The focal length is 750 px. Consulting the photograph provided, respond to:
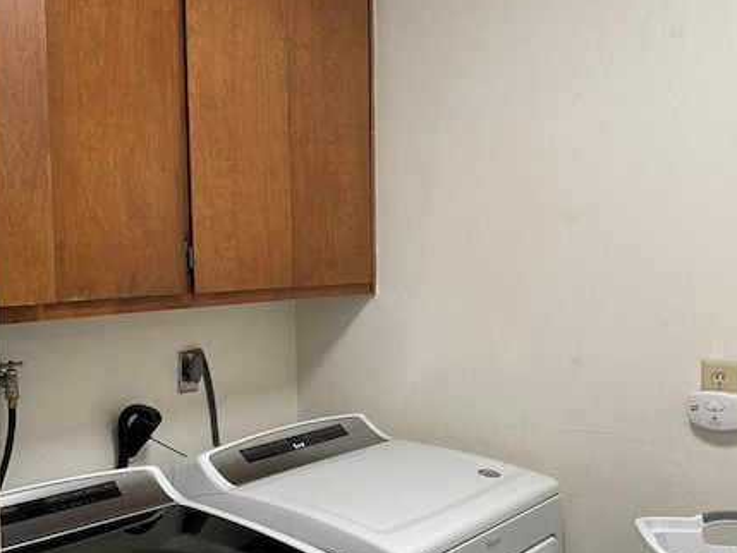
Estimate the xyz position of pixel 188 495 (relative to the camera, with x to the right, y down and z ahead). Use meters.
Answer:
(-0.41, 0.50, 1.69)

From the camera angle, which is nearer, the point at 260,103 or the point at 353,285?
the point at 260,103

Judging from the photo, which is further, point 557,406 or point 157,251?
point 557,406

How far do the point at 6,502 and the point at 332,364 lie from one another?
3.40 ft

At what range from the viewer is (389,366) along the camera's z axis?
2.13 metres

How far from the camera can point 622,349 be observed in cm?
176

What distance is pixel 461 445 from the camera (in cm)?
201

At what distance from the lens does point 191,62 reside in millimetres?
1564

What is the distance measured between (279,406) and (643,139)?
4.11ft

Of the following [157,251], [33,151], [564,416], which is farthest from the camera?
[564,416]

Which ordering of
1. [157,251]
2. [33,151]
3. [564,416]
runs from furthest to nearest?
[564,416], [157,251], [33,151]

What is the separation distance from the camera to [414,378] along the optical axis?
2087mm

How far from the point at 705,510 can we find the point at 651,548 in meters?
0.28

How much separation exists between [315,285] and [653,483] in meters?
0.90

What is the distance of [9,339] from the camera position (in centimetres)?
158

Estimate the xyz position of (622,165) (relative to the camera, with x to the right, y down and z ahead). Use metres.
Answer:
(0.57, -0.25, 1.74)

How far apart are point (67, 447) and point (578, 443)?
1.20 metres

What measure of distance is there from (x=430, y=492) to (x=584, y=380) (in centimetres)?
48

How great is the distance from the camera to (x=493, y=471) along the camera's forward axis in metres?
1.76

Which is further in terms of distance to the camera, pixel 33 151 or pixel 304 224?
pixel 304 224

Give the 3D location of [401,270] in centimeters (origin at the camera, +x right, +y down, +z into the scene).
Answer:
(9, -2, 209)

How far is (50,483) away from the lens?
4.93ft

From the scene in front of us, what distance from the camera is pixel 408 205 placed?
6.79 feet
